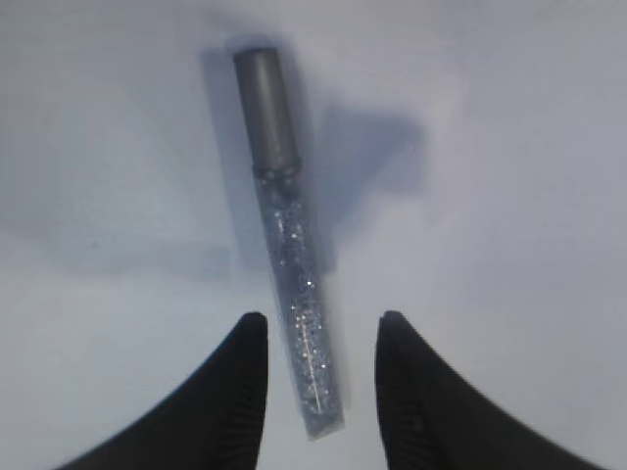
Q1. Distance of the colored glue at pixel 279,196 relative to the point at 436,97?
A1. 5.2 centimeters.

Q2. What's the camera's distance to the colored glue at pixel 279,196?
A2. 13.6 centimeters.

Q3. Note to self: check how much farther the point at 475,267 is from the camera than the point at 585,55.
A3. 2.3 centimeters.

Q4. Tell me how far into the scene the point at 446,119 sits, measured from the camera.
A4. 13.8 centimeters.

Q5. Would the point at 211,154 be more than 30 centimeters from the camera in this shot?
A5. Nope.

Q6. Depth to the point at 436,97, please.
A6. 13.5 centimeters.

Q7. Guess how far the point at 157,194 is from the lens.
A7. 13.9 centimeters.

